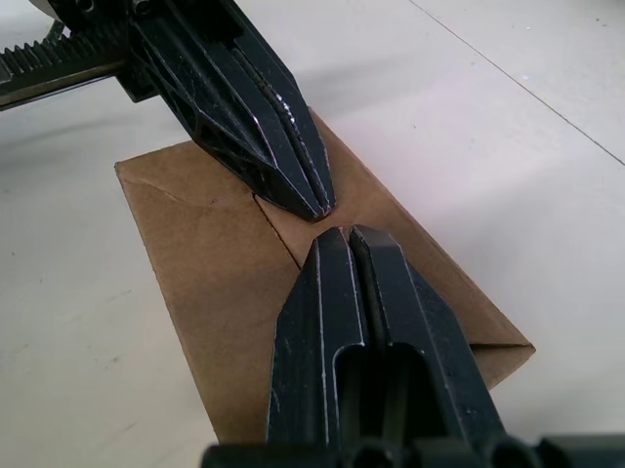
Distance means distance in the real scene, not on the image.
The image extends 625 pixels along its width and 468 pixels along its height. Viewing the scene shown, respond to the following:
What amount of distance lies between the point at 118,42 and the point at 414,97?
0.186 meters

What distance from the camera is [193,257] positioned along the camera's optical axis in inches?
4.08

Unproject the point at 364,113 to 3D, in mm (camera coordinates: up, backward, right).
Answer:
(73, -232, 29)

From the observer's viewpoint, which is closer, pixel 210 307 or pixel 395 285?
pixel 395 285

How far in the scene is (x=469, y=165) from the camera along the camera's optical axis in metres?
0.214

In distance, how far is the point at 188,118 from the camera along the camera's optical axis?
0.106m

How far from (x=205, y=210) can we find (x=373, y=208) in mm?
49

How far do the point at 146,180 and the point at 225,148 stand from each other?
35 millimetres

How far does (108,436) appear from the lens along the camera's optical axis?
12.8cm

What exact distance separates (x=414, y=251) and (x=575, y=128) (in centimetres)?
20.6

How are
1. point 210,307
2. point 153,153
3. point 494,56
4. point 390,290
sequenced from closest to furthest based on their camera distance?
point 390,290 → point 210,307 → point 153,153 → point 494,56

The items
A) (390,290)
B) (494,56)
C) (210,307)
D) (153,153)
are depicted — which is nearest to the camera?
(390,290)

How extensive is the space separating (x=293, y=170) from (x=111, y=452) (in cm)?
11.1

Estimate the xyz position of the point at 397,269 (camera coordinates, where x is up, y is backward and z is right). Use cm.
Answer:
(-0.7, -7.2, 1.5)

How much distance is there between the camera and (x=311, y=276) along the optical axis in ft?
0.241

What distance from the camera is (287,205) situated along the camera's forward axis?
0.352ft

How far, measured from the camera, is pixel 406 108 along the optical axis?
0.784ft

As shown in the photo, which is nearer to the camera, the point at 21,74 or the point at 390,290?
the point at 390,290

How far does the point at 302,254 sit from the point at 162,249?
0.039 metres

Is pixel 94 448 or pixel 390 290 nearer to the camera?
pixel 390 290

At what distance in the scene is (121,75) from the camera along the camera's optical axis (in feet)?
0.367

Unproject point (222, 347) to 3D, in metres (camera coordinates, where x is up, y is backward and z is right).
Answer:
(-0.026, -0.087, -0.021)

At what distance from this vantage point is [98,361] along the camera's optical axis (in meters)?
0.142
